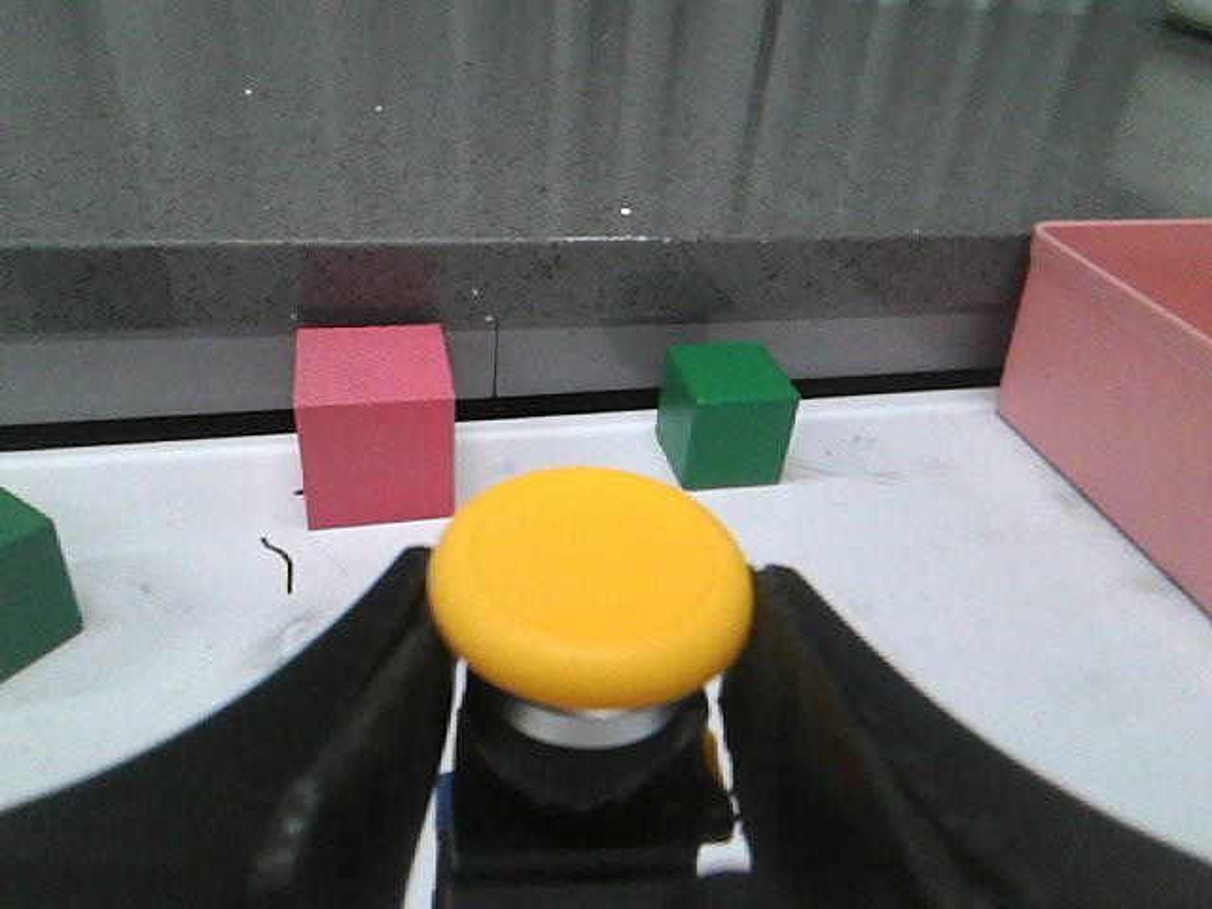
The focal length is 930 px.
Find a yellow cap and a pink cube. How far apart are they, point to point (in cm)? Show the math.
Yellow cap: pixel (591, 588), depth ≈ 10.2 cm
Pink cube: pixel (372, 387), depth ≈ 36.2 cm
Difference across the image ≈ 9.4 cm
Depth difference = 36.2 − 10.2 = 26.0 cm
Total distance = √(difference across the image² + depth difference²) = √(9.4² + 26.0²) = 27.6 cm
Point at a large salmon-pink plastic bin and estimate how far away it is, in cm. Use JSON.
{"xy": [1108, 368], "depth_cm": 41.6}
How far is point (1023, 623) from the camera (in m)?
0.371
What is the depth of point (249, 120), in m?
0.506
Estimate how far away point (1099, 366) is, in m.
0.421
